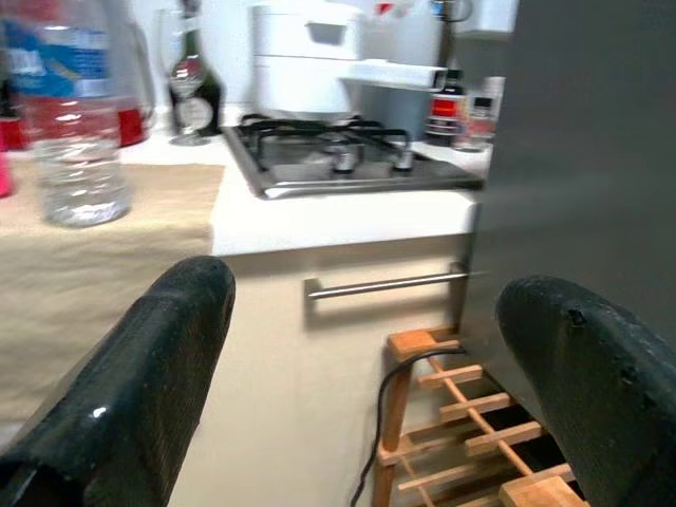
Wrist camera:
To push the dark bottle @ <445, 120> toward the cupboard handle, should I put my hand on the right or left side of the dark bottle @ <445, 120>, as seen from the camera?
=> right
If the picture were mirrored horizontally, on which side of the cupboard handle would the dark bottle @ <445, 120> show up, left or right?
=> left
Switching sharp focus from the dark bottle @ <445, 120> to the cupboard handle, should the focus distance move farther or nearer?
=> nearer
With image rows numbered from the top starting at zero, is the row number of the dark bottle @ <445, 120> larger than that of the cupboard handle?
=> no
